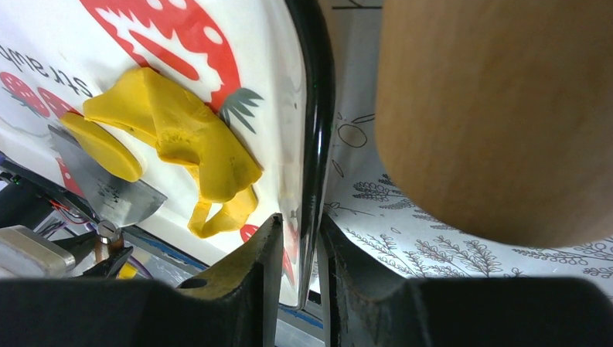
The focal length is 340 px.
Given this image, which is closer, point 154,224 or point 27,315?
point 27,315

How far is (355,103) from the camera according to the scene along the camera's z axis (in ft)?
0.300

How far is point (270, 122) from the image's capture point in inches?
4.39

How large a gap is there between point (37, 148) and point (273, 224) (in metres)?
0.282

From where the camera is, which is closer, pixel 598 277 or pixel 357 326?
pixel 357 326

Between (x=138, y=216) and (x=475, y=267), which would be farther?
(x=138, y=216)

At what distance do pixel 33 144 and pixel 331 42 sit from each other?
318 mm

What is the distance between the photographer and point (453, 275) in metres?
0.139

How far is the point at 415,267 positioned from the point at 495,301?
0.120 metres

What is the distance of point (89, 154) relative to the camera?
0.719 feet

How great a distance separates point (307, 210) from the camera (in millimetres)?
132

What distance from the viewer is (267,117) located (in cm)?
11.0

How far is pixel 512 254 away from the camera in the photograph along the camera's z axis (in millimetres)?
109

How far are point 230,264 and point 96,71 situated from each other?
0.356ft

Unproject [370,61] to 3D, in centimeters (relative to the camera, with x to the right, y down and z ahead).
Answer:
(1.5, -2.6, 7.9)

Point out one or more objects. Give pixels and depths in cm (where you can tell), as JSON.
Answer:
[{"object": "thick wooden roller", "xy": [504, 104]}, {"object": "small round yellow wrapper", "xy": [101, 147], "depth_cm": 18.8}, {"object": "metal scraper blade", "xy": [106, 193], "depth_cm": 25.0}]

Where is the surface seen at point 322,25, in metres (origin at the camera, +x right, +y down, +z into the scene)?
(0.004, -0.034, 0.077)

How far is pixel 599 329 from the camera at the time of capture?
1.20 inches
